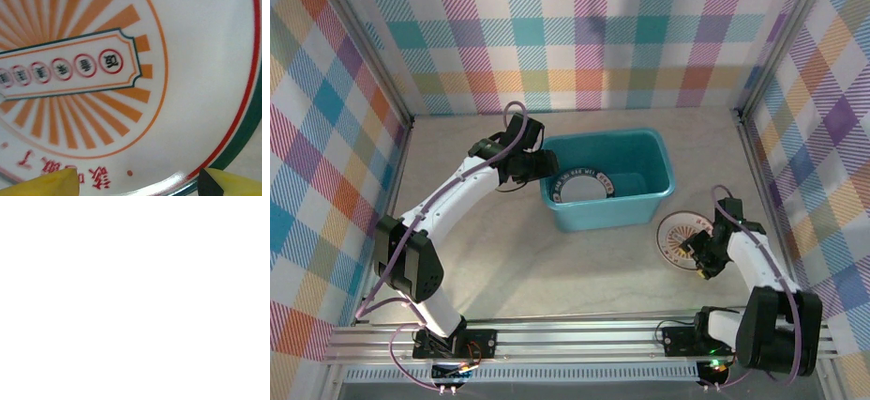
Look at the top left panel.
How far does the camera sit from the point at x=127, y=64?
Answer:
~9.6cm
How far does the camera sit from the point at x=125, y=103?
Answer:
~10.4cm
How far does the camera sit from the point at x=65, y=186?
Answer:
~7.9cm
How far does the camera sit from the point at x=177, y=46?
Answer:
~8.6cm
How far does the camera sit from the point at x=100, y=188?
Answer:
~13.1cm
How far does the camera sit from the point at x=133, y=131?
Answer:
~10.9cm
